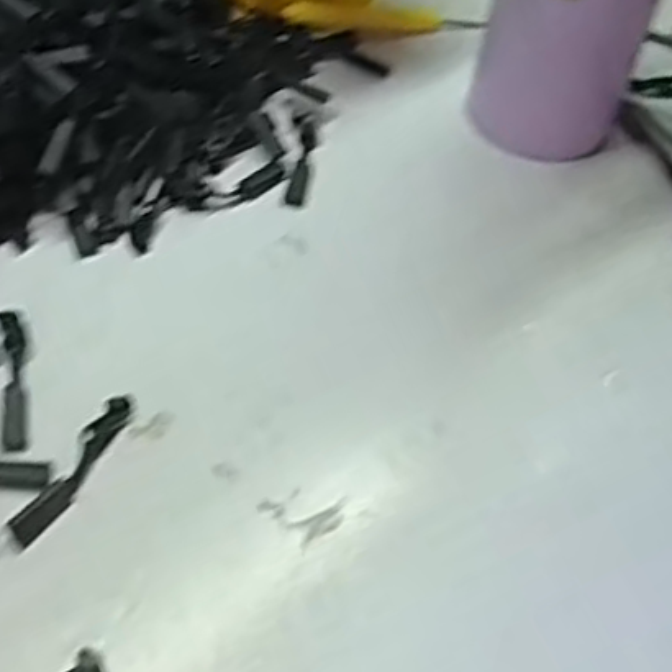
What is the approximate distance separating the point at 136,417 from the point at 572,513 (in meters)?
0.148

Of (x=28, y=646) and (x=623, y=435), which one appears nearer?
(x=28, y=646)

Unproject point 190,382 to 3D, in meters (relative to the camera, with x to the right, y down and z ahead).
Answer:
(-0.051, 0.017, 0.363)

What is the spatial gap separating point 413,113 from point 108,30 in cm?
14.0

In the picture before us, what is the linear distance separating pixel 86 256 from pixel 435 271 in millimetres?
136

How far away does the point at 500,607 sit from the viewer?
1.078 ft

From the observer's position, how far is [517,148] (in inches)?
17.83

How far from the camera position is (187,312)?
38.1cm

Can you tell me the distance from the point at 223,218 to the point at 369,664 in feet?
0.600

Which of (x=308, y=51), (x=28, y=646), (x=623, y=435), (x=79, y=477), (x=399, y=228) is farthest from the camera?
(x=308, y=51)

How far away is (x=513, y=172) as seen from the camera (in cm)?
44.8

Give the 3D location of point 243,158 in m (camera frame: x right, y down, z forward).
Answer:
(-0.039, -0.075, 0.428)

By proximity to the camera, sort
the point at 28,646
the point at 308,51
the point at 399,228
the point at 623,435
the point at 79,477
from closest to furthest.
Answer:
the point at 28,646
the point at 79,477
the point at 623,435
the point at 399,228
the point at 308,51

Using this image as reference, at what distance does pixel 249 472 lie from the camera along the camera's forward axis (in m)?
0.344

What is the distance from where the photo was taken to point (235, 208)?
41.6 cm

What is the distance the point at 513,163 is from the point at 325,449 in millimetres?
172

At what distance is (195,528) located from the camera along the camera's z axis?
1.083 feet

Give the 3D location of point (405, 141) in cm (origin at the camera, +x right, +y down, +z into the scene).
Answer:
(3.1, -8.5, 44.8)

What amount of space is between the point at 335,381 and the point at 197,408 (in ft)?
0.164

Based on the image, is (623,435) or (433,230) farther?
(433,230)

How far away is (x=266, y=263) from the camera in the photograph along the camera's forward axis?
1.318 ft

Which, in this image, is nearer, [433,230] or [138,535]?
[138,535]

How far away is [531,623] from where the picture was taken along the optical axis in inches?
12.90
